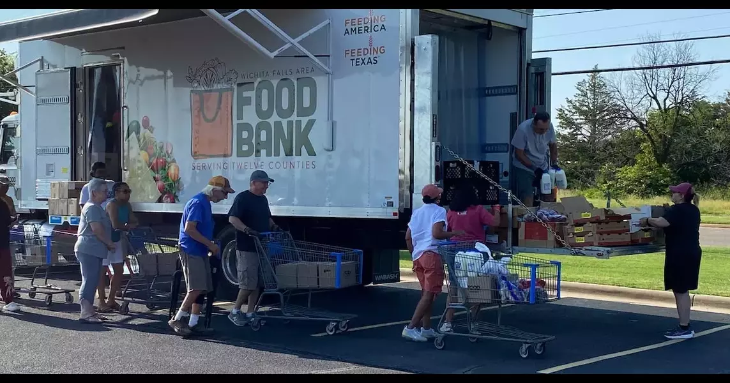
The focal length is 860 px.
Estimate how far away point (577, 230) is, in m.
8.539
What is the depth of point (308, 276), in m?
8.953
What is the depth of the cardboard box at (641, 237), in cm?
910.2
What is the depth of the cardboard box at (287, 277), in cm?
910.2
